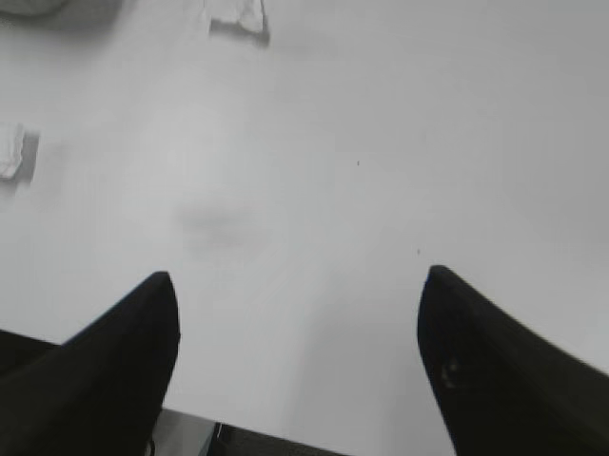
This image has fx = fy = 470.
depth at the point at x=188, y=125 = 35 centimetres
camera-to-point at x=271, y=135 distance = 35 centimetres
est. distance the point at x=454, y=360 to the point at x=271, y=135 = 27 centimetres
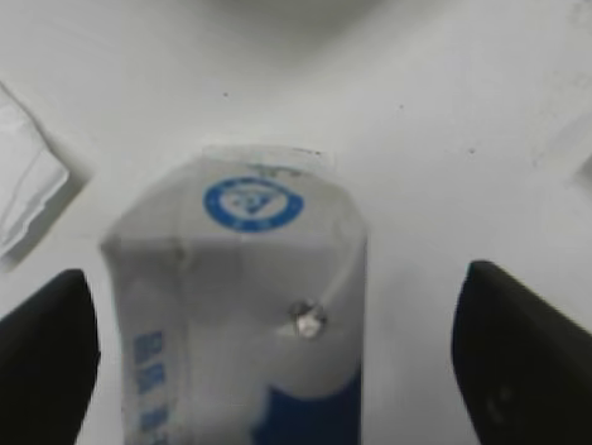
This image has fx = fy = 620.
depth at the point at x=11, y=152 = 17 centimetres
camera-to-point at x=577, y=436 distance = 8 centimetres
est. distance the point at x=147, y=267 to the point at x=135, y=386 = 2 centimetres
